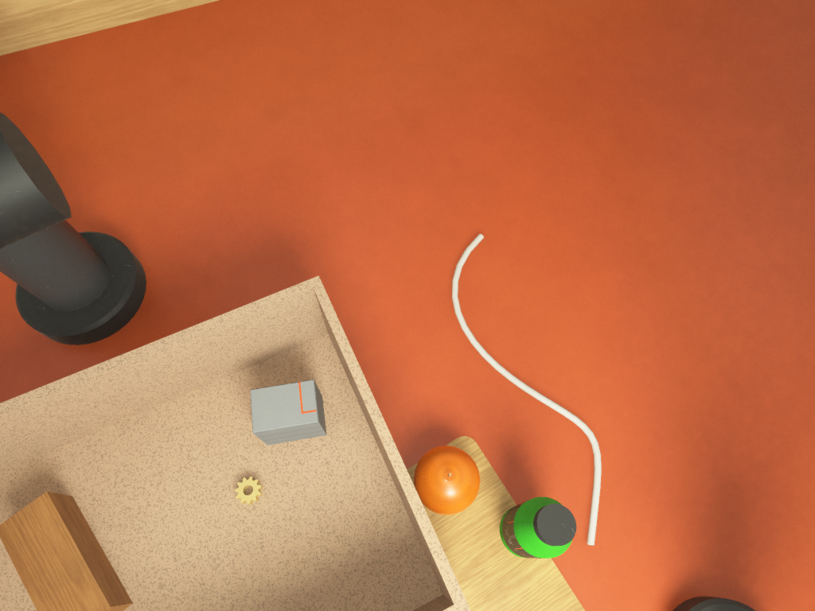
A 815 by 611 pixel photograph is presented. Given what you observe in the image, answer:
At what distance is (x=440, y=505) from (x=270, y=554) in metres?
0.169

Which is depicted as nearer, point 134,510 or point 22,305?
point 134,510

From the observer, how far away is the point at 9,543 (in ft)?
1.600

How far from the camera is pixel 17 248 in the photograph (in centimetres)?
48.5

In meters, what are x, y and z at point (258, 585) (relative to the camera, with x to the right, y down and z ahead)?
(-0.137, 0.257, 0.516)

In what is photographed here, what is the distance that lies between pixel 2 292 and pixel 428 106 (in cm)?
56.4

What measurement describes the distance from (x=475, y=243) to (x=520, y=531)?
33.1cm

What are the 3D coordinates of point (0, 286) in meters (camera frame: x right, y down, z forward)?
(-0.465, -0.021, 0.641)

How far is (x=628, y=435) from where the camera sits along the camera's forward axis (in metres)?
0.580

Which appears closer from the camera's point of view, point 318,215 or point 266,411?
point 266,411

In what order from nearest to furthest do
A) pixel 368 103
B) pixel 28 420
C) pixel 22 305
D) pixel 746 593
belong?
pixel 28 420 → pixel 746 593 → pixel 22 305 → pixel 368 103

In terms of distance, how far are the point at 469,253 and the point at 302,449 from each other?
28.9 cm

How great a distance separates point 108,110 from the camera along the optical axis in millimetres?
748

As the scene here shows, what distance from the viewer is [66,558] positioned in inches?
19.04

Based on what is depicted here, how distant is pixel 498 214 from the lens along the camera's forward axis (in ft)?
2.259

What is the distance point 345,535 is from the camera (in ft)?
1.751

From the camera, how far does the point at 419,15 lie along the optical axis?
82.9cm

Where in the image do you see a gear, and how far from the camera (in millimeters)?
(243, 488), 542 millimeters
